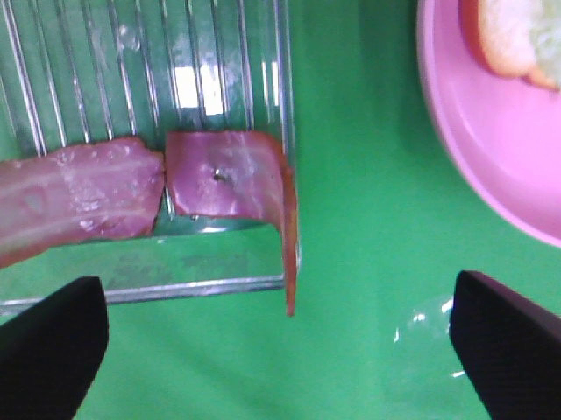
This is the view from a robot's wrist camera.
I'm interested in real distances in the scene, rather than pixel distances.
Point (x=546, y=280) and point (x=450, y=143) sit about 12.3 cm from each other.
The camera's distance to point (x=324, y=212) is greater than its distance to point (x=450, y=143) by 4.6 cm.
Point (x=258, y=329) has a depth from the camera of 24.1 cm.
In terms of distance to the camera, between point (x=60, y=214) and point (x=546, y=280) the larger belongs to point (x=546, y=280).
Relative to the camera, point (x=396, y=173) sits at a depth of 21.9 cm.
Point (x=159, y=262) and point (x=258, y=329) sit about 7.4 cm from each other.
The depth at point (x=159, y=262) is 20.1 cm.
